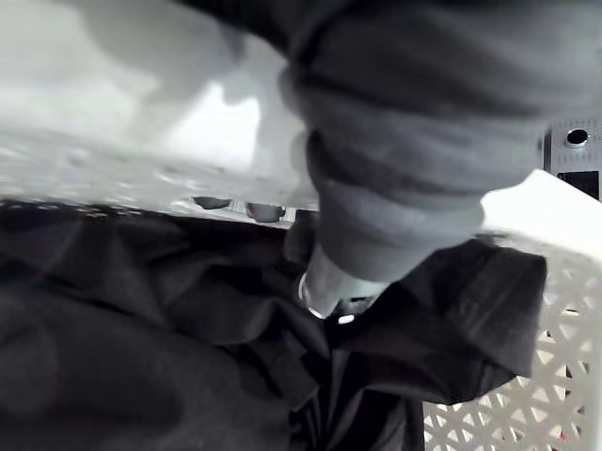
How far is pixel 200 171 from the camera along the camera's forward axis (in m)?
0.065

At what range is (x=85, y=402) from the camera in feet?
0.427

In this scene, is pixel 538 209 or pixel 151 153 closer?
pixel 151 153

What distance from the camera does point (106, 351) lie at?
0.139m

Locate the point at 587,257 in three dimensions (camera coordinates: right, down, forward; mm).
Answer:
(116, 9, 116)

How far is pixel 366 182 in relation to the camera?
0.054 meters

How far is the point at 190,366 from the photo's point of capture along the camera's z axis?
0.140 meters

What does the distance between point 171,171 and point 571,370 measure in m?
0.188

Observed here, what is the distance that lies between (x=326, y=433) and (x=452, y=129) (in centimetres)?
16.4

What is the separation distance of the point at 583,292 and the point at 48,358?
0.837 ft

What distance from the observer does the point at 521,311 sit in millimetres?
109

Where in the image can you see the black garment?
(141, 357)

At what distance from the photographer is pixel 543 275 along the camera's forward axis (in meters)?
0.109

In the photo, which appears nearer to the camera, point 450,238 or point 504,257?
point 450,238

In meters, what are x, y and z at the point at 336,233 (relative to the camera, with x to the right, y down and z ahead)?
(0.007, 0.000, 0.066)

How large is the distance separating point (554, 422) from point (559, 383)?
20 mm

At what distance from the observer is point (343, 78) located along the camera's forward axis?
0.046 metres

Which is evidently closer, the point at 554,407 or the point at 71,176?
the point at 71,176
